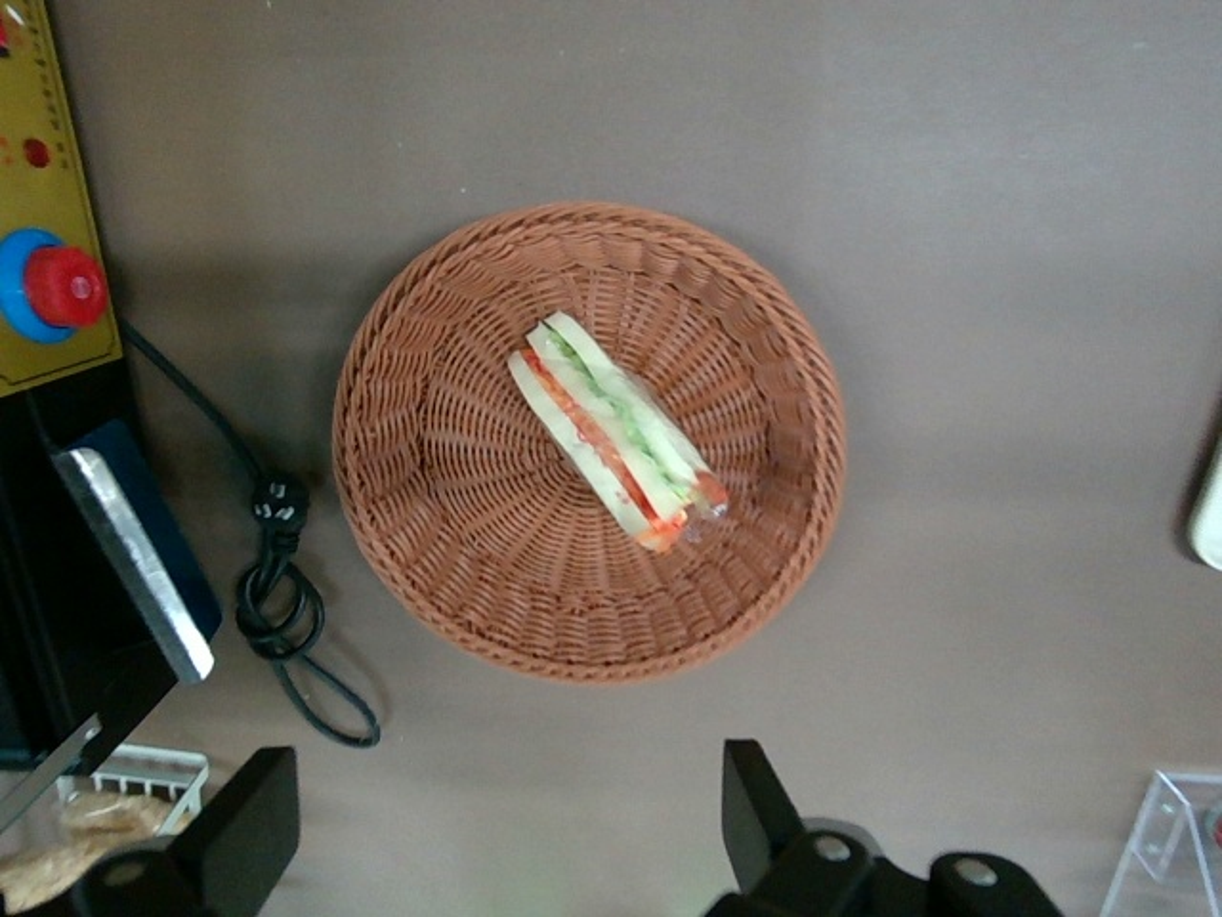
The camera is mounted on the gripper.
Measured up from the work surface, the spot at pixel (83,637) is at 105 millimetres.
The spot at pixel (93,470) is 102 millimetres above the work surface.
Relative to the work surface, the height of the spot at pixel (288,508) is 30 millimetres.
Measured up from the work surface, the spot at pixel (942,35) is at 0 millimetres.
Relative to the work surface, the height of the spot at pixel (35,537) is 116 millimetres.
